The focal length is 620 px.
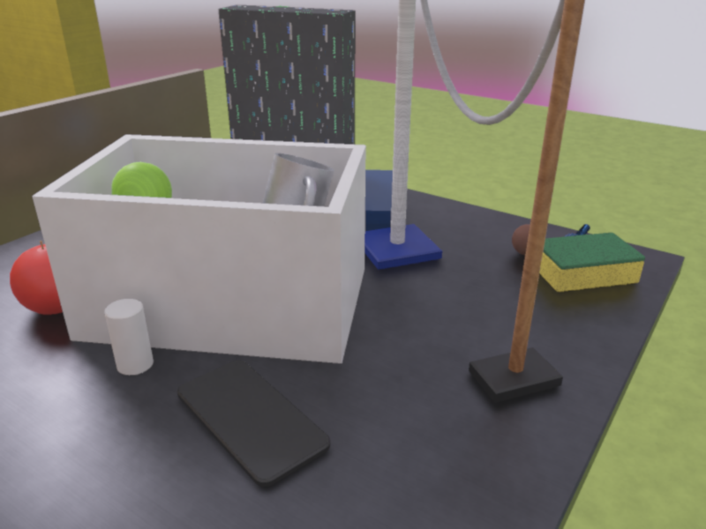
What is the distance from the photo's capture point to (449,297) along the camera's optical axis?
0.759 metres

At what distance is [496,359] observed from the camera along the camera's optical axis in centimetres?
62.8

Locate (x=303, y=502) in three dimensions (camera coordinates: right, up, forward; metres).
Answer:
(-0.039, -0.188, 0.490)

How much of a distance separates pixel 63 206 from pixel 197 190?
20.4 cm

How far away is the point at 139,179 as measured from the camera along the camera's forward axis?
25.63 inches

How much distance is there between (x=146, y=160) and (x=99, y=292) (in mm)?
203

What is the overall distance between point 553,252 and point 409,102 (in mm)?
260

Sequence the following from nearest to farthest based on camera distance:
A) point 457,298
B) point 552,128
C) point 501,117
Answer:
1. point 552,128
2. point 501,117
3. point 457,298

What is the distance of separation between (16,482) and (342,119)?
2.098 ft

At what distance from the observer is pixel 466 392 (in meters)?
0.605

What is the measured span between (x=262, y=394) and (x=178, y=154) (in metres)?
0.335

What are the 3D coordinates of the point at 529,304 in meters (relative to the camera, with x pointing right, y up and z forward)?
(0.162, -0.037, 0.571)

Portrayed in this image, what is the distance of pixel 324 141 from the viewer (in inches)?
37.93

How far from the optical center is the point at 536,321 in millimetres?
714

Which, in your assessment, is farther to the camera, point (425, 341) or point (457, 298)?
point (457, 298)

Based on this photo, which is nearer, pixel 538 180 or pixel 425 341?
pixel 538 180

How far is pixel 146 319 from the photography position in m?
0.652

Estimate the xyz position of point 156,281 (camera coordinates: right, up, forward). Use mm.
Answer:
(-198, -17, 627)

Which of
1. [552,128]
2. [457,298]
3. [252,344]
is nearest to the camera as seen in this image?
[552,128]

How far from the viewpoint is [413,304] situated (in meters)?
0.745

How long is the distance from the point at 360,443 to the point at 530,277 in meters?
0.212

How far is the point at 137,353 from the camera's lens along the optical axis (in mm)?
617

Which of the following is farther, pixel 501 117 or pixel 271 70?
pixel 271 70
